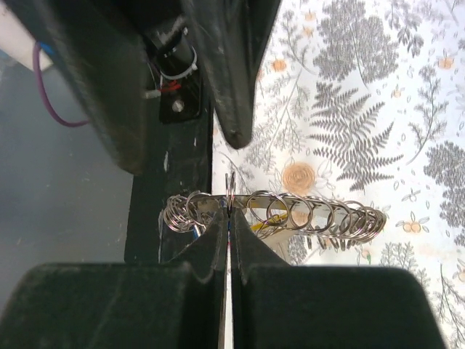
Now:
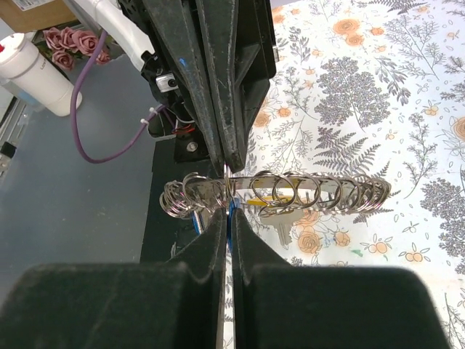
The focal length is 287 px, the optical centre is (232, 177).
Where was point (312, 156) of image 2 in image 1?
[309, 117]
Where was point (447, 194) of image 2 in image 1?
[454, 160]
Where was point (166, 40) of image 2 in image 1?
moved
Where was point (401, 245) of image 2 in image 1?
[399, 214]
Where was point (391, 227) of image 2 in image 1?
[390, 196]
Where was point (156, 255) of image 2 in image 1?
[143, 223]
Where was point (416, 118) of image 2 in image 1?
[427, 72]
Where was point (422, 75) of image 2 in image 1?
[439, 19]
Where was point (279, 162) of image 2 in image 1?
[272, 123]
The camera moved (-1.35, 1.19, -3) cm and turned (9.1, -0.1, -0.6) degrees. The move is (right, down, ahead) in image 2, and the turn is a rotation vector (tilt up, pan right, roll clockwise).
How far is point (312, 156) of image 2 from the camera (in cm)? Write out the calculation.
Same point in image 1: (309, 117)
Lens distortion: small
With the camera's turn undone = (309, 117) rotated by (-9.1, 0.1, 0.6) degrees = (308, 164)
Parallax in y = 164 − 156 = 8 px, too small to triangulate
Depth by eye ≈ 41.1 cm
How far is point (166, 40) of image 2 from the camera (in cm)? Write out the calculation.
Same point in image 1: it moved, so can't triangulate
Depth by eye ≈ 12.5 cm
